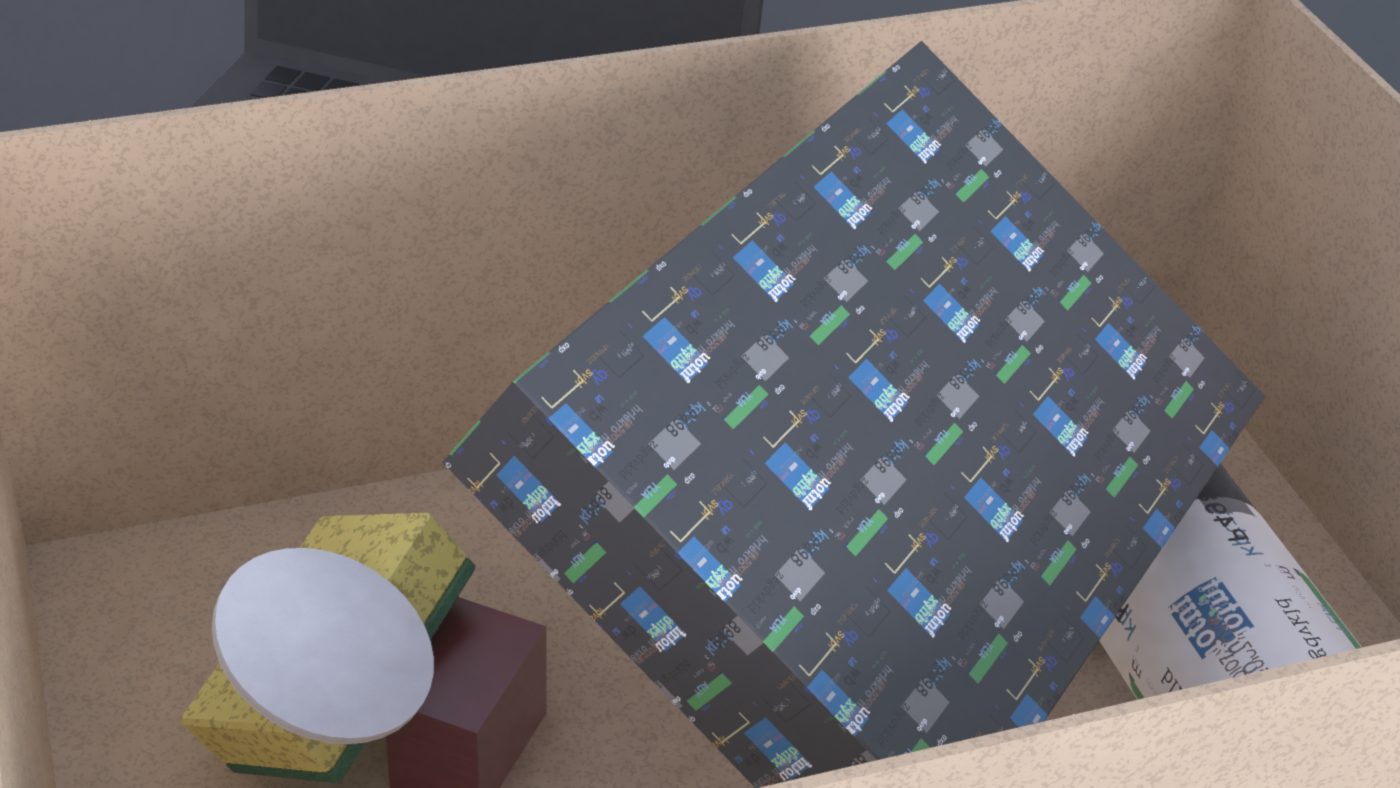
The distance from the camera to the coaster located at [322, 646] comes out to 786 millimeters.
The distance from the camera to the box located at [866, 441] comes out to 737 millimeters.
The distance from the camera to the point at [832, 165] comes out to 803 millimeters.
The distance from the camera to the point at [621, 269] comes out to 971 millimeters.
